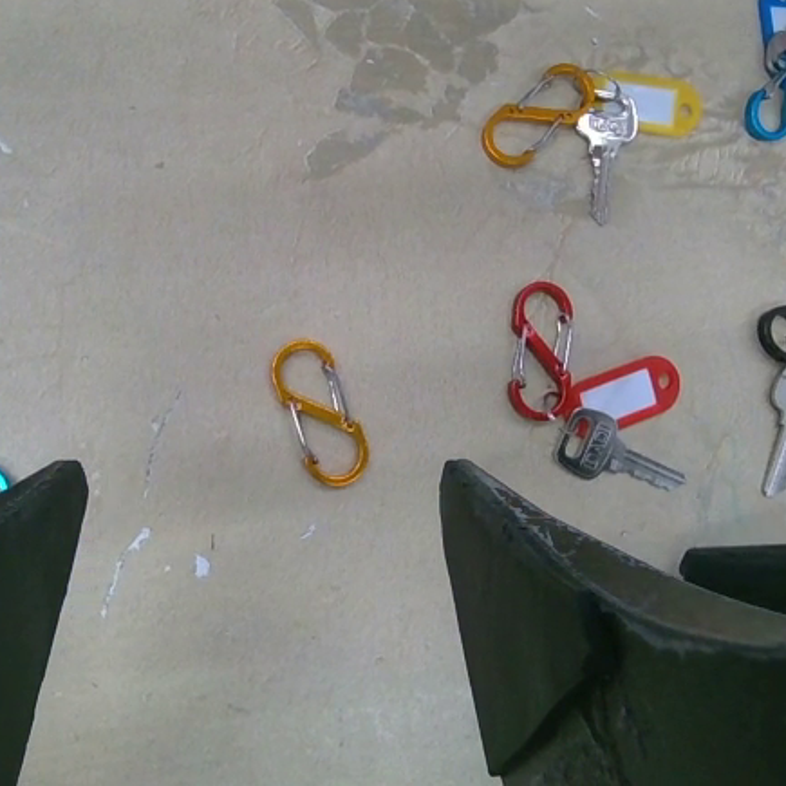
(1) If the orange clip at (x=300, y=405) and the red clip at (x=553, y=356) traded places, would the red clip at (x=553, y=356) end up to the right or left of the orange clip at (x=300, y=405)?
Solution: left
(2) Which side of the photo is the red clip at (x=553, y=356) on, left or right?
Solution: right
